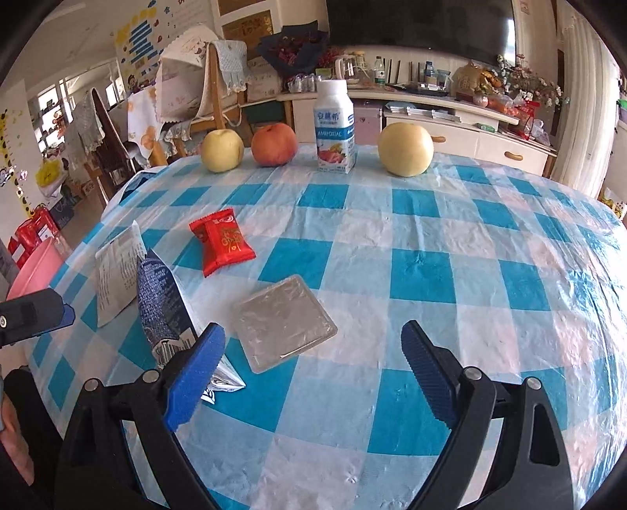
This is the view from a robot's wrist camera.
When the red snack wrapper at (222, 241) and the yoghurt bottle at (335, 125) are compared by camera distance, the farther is the yoghurt bottle.
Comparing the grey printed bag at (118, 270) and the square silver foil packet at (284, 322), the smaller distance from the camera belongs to the square silver foil packet.
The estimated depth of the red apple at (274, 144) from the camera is 13 in.
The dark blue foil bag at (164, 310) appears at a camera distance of 5 in.
